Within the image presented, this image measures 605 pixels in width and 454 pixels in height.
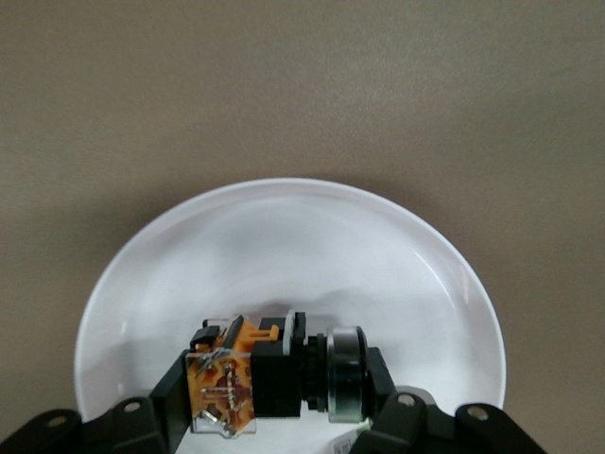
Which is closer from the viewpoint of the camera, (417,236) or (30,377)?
(417,236)

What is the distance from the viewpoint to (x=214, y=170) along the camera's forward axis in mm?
156

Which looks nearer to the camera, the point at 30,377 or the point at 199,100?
the point at 199,100

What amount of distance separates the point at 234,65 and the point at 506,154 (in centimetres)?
11.9

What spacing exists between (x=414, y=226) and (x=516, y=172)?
0.055m

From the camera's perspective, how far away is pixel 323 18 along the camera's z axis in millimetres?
144

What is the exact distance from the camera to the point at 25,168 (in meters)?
0.156

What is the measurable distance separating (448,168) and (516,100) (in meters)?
0.038

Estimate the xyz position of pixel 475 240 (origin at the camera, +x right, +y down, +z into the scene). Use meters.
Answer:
(0.076, 0.005, 0.162)

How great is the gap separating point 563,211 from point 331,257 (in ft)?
0.343

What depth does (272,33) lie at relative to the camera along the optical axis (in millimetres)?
145

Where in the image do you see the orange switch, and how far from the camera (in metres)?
(275, 369), 0.132 metres

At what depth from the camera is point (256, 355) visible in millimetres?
131

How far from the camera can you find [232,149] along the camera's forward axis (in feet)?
0.507

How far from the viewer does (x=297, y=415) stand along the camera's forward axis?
0.442 feet

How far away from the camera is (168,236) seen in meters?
0.151

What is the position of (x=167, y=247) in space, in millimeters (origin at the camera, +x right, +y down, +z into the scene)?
(-58, 8, 154)

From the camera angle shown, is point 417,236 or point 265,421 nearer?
point 417,236
